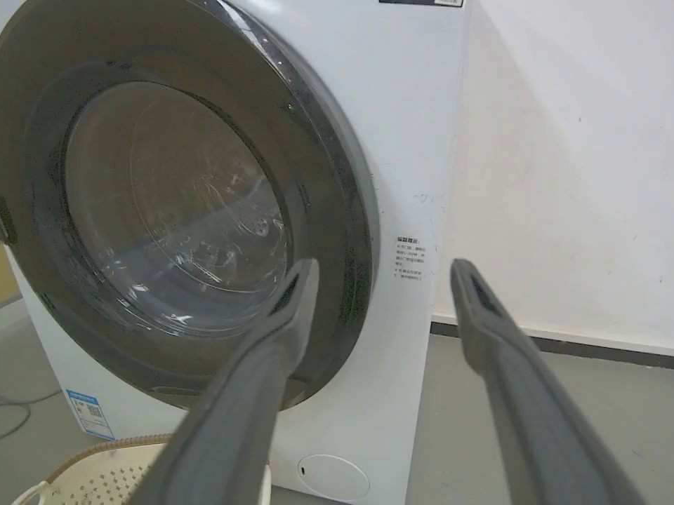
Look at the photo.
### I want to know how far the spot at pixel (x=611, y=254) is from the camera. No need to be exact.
73 cm.

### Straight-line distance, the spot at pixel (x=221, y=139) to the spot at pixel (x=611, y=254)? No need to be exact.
85 cm.

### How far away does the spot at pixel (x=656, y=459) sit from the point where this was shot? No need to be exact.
59 cm.

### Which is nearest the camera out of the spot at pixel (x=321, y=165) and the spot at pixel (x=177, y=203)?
The spot at pixel (x=321, y=165).

